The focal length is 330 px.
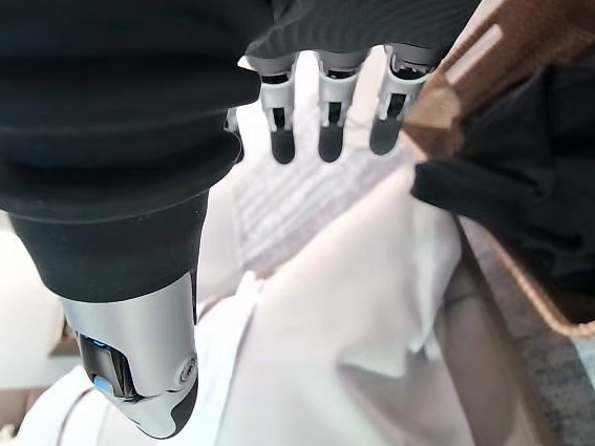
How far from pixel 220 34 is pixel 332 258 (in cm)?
38.1

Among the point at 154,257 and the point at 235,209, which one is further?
the point at 235,209

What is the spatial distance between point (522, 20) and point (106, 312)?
59.5cm

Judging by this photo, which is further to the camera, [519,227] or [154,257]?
[519,227]

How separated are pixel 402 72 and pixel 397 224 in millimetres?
320

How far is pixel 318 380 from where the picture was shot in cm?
33.1

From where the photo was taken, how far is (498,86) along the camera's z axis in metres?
0.52

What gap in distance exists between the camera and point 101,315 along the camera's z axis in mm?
67

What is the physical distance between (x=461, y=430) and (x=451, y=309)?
0.13m

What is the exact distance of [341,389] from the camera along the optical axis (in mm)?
323

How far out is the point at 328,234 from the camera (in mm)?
475

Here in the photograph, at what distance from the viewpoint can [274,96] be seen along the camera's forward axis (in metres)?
0.12

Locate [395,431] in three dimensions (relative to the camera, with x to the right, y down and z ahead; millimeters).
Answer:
(94, 201, 312)

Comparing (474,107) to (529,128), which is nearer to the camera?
(529,128)

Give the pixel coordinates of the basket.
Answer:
(487, 58)

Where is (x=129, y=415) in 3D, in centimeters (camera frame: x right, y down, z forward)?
(-4.8, 5.5, 9.0)

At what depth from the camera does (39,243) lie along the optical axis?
0.06m

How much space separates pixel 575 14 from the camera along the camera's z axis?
457mm
